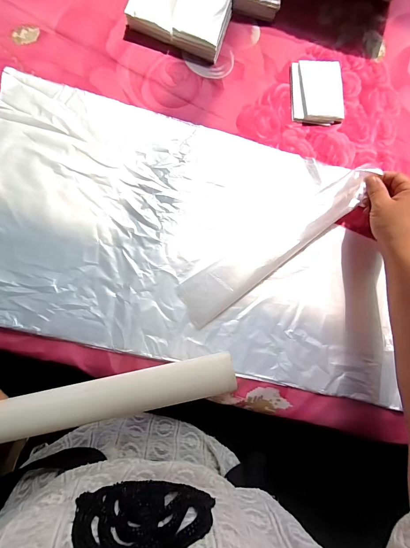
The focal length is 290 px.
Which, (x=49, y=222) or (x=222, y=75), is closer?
(x=49, y=222)

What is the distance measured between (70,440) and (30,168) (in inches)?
13.35

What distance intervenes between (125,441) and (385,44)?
67.2cm

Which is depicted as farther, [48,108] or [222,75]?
[222,75]

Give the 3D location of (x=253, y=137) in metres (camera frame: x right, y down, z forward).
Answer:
(0.068, -0.190, 0.396)

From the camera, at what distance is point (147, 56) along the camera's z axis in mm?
388

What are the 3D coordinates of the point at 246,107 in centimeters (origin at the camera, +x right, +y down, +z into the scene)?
(5.8, -23.2, 39.8)

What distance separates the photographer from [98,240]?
355 mm

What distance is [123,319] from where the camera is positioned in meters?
0.348

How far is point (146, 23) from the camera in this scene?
14.74 inches

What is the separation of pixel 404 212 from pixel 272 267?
0.159m

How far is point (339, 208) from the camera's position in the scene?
1.217 ft

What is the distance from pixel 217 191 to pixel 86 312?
0.226 meters

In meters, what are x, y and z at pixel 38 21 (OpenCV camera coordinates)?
(-0.216, -0.326, 0.370)

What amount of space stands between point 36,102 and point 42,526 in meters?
0.430

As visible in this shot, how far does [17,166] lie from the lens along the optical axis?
347mm

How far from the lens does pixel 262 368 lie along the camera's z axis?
0.363 m

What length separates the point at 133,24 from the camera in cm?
37.6

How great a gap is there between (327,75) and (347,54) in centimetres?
6.5

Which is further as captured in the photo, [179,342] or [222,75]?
[222,75]

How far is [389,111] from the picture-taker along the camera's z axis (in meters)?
0.426
